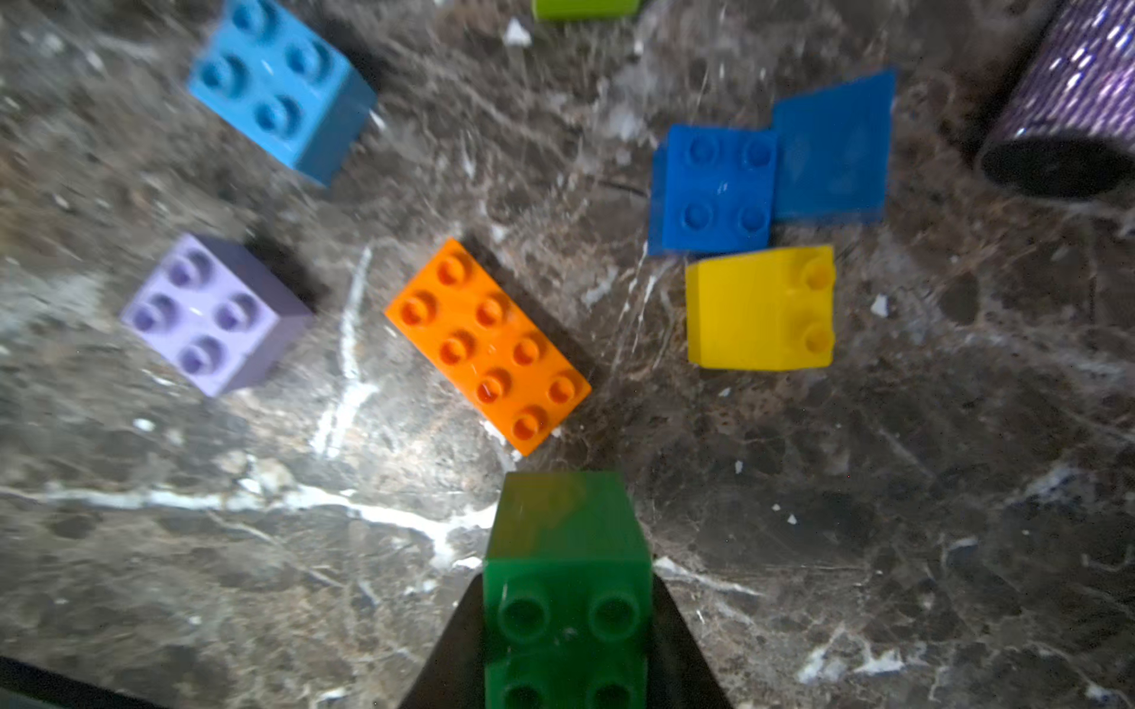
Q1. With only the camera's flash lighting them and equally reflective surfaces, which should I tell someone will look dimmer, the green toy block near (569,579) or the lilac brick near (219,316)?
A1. the lilac brick

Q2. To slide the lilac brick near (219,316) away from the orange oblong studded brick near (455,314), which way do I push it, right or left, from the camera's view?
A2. left

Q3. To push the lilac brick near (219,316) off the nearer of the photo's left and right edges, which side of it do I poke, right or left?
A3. right

